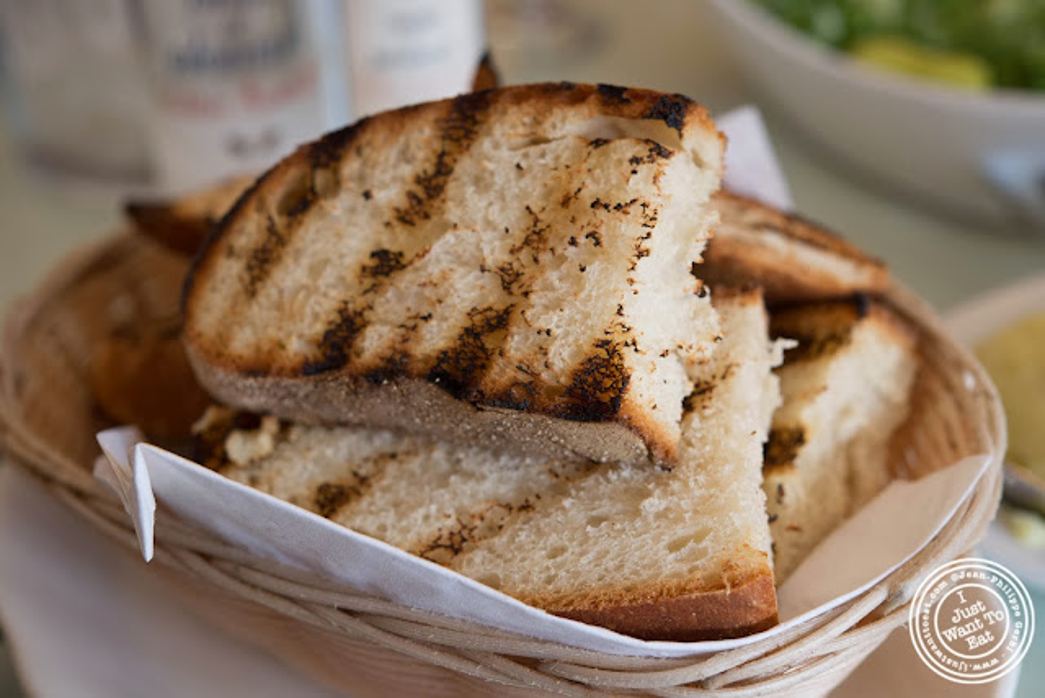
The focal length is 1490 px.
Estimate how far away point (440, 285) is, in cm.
30.8
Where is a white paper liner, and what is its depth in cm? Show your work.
Pixel: (487, 605)
Edges: (141, 533), (983, 468)
Span in the image = sqrt((983 - 141)^2 + (533 - 468)^2) = 845 px
Actual span ≈ 16.4 cm
Depth = focal length * actual span / span in the image = 1490 * 16.4 / 845 = 28.9 cm
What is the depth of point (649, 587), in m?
0.283
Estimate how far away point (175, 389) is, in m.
0.367
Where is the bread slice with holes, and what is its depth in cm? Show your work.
Pixel: (560, 507)
Edges: (203, 458), (761, 512)
Span in the image = sqrt((761 - 203)^2 + (512 - 458)^2) = 561 px
Actual span ≈ 11.4 cm
Depth = focal length * actual span / span in the image = 1490 * 11.4 / 561 = 30.3 cm
